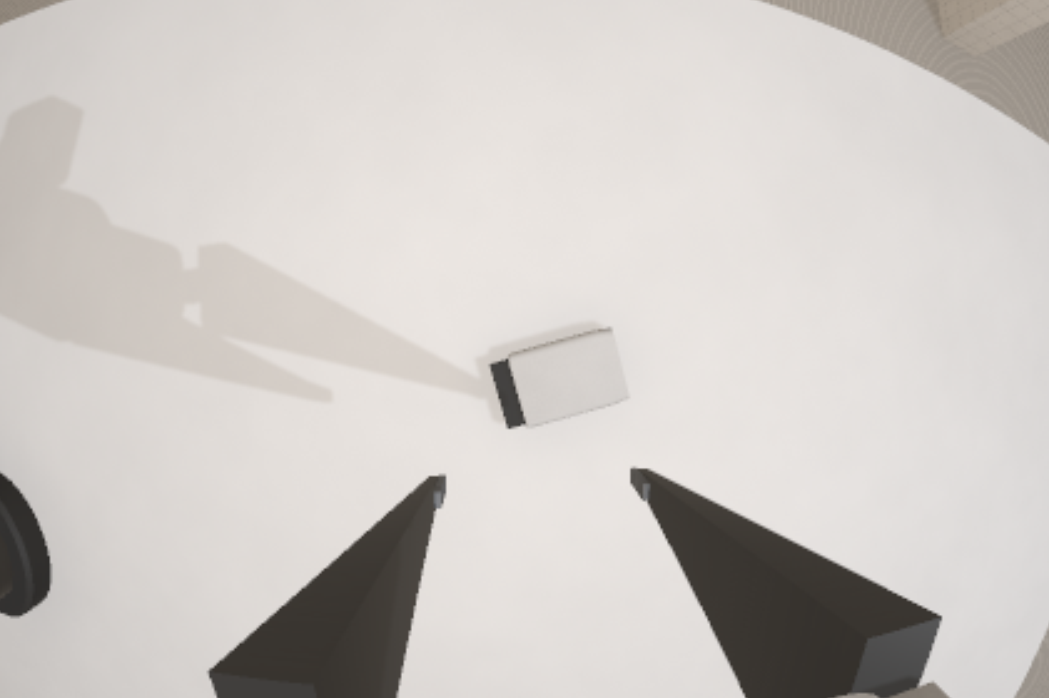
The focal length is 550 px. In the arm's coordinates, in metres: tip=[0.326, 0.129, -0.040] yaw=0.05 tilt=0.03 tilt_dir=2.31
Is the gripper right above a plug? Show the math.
Plug: pixel (559, 380)
Going straight down, the gripper lands at: (532, 441)
Error right in the image: about 0.010 m
Error up in the image: about 0.025 m
Image right, in the arm's axes = (cos(yaw), sin(yaw)) = (cos(0.05), sin(0.05)) = (0.999, 0.050)
Image up, in the arm's axes = (-sin(yaw), cos(yaw)) = (-0.050, 0.999)
Move = error right * image right + error up * image up = 0.010 * (0.999, 0.050) + 0.025 * (-0.050, 0.999) = (0.009, 0.025) m
Target = tip + move = (0.326, 0.129) + (0.009, 0.025) = (0.335, 0.154) m
Length of the move = sqrt(0.009^2 + 0.025^2) = 0.027 m
Lined up (within 0.02 m)? 0.027 >= 0.02, so no
